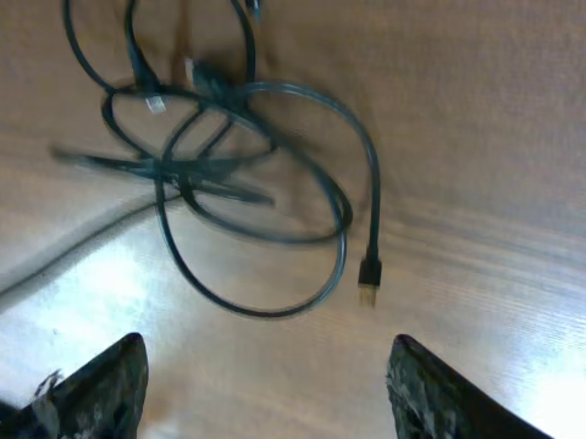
The spot at pixel 195,329 — depth (cm)? Just the number.
35.0

Report the depth value at the small plug located at 369,294. Answer in cm. Just the number. Not visible? Then just say 'skip'.
29.4

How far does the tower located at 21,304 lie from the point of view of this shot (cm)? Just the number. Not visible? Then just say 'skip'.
skip

Determine whether the spot at pixel 502,214 is positioned at a distance of less than 12 centimetres from the camera. True or false?
False.

